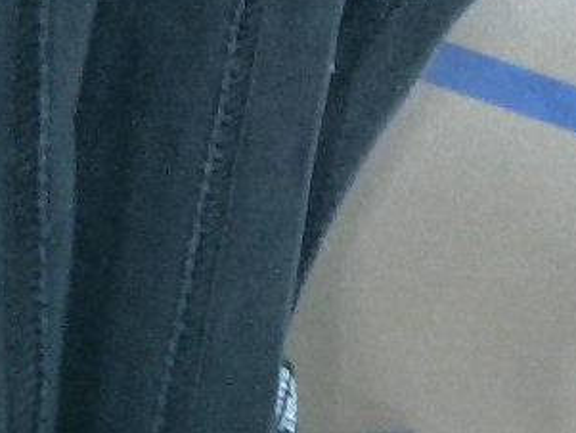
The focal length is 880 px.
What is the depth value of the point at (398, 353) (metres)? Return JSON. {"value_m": 0.185}
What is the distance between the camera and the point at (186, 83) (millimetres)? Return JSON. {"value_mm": 169}
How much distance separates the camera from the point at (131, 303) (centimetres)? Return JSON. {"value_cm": 16.7}
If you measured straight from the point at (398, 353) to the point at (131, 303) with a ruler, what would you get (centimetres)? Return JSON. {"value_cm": 5.6}
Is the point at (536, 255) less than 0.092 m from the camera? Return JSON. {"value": false}
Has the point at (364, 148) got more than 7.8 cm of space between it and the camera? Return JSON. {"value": true}
